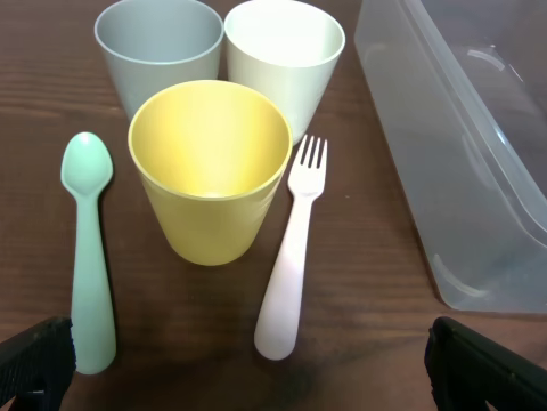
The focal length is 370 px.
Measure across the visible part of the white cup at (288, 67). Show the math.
Physical size ≈ 6.8 cm
Endpoints: (227, 39), (326, 85)
Apparent size = sqrt((326 - 227)^2 + (85 - 39)^2) = 109 px
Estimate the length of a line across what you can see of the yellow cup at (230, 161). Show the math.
Physical size ≈ 7.2 cm
Endpoints: (149, 196), (291, 135)
Apparent size = sqrt((291 - 149)^2 + (196 - 135)^2) = 155 px
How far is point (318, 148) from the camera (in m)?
0.280
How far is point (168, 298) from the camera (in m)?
0.209
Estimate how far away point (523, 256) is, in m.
0.157
